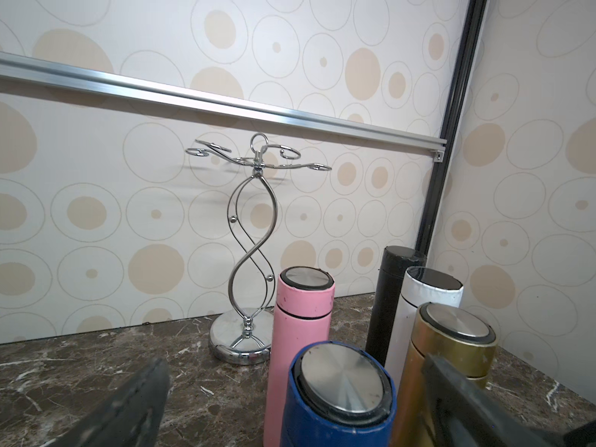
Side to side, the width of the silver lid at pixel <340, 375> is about 5 centimetres.
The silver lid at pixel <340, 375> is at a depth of 15 centimetres.
